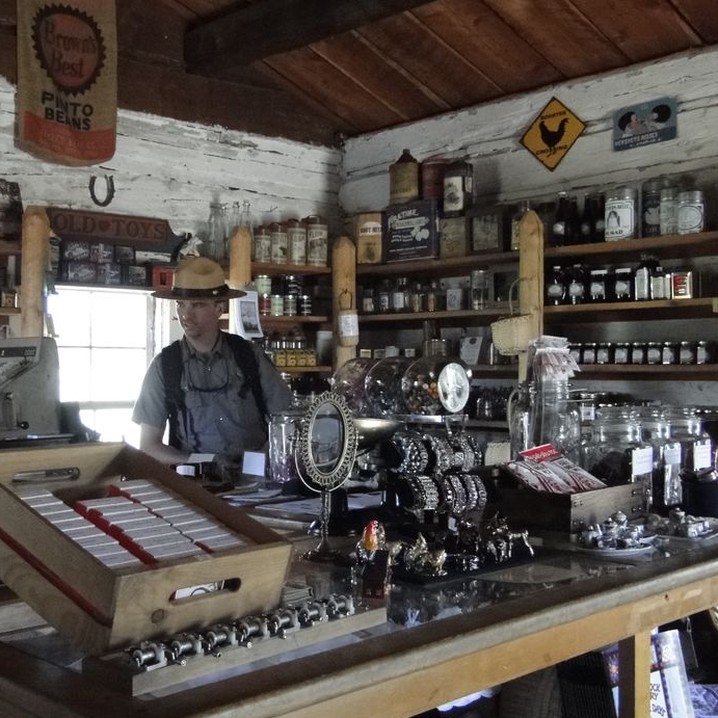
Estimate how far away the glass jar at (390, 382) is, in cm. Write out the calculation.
Edges: (387, 357), (387, 415)
Actual size ≈ 14.6 cm
Apparent size = 415 - 357 = 58 px
Focal length ≈ 960 px
Distance from the camera = focal length * actual size / apparent size = 960 * 14.6 / 58 = 241.7 cm
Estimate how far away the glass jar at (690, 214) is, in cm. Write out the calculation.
Edges: (690, 189), (690, 233)
Actual size ≈ 22.1 cm
Apparent size = 233 - 189 = 44 px
Distance from the camera = focal length * actual size / apparent size = 960 * 22.1 / 44 = 482.2 cm
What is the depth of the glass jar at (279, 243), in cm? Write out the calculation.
Edges: (278, 222), (279, 264)
Actual size ≈ 26.9 cm
Apparent size = sqrt((279 - 278)^2 + (264 - 222)^2) = 42 px
Distance from the camera = focal length * actual size / apparent size = 960 * 26.9 / 42 = 614.9 cm
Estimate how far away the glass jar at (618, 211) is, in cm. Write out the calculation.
Edges: (620, 187), (620, 240)
Actual size ≈ 28.0 cm
Apparent size = 240 - 187 = 53 px
Distance from the camera = focal length * actual size / apparent size = 960 * 28.0 / 53 = 507.2 cm
